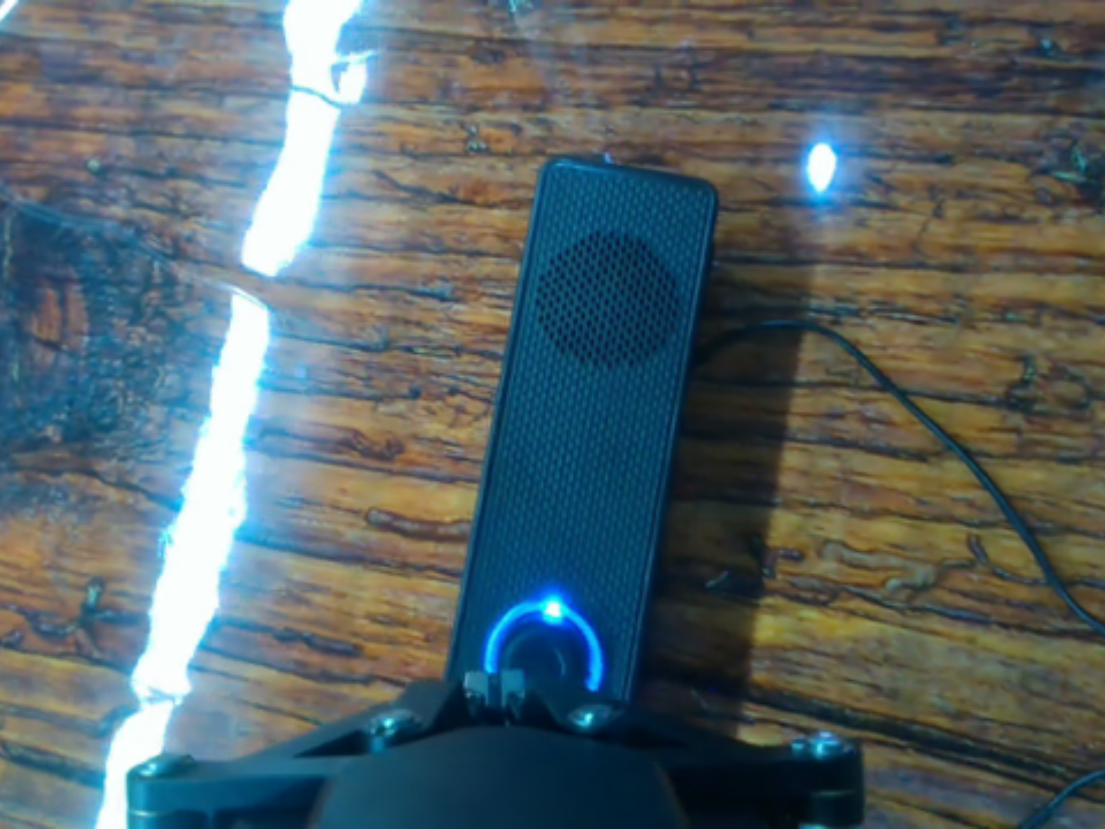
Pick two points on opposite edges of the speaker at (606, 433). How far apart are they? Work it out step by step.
True size ≈ 5.7 cm
Edge pixels: (495, 414), (674, 446)
Size in the image = √((674 − 495)² + (446 − 414)²) = 182 px
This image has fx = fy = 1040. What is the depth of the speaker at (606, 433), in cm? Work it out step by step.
Distance from the camera = focal length × true size ÷ size in the image = 1040 × 5.7 ÷ 182 = 32.6 cm
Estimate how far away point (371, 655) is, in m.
0.389
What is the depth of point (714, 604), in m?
0.367
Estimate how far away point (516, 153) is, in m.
0.402
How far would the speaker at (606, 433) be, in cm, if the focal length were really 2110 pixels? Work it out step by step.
Distance from the camera = focal length × true size ÷ size in the image = 2110 × 5.7 ÷ 182 = 66.1 cm
